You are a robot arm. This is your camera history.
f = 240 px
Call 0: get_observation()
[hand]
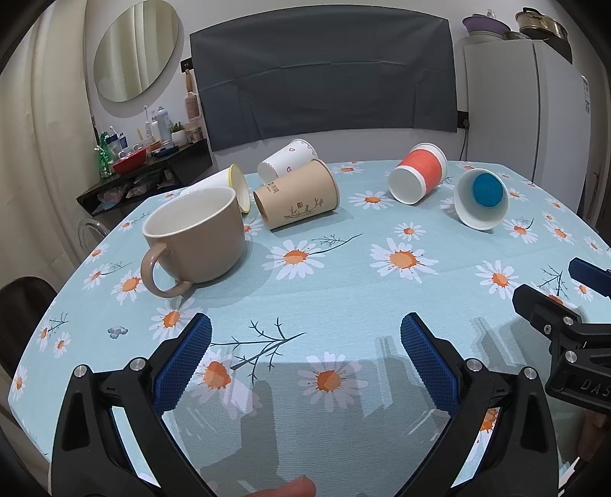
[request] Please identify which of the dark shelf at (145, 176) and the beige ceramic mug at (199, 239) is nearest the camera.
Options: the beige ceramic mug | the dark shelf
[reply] the beige ceramic mug
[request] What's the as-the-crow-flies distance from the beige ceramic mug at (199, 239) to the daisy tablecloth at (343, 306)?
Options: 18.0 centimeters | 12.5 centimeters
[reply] 12.5 centimeters
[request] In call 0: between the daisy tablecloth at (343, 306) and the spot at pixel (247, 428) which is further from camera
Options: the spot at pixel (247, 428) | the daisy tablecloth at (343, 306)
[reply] the daisy tablecloth at (343, 306)
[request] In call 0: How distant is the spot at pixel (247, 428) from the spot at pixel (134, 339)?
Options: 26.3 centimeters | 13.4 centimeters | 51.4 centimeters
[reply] 13.4 centimeters
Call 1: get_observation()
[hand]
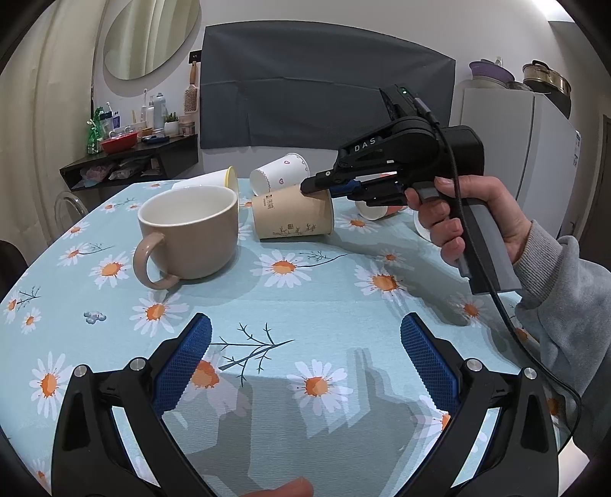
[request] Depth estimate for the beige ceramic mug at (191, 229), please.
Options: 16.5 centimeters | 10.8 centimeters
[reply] 16.5 centimeters
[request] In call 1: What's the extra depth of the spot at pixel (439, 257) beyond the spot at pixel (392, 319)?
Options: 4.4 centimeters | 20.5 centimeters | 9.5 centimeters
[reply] 9.5 centimeters
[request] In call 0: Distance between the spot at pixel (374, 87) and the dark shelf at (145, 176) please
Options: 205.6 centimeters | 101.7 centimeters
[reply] 101.7 centimeters
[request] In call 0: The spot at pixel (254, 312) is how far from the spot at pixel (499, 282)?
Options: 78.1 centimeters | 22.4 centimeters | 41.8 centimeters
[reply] 22.4 centimeters
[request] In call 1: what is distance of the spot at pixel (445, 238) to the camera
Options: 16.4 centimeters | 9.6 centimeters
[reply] 16.4 centimeters
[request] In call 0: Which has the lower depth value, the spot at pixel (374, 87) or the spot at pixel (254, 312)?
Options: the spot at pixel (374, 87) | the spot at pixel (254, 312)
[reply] the spot at pixel (254, 312)
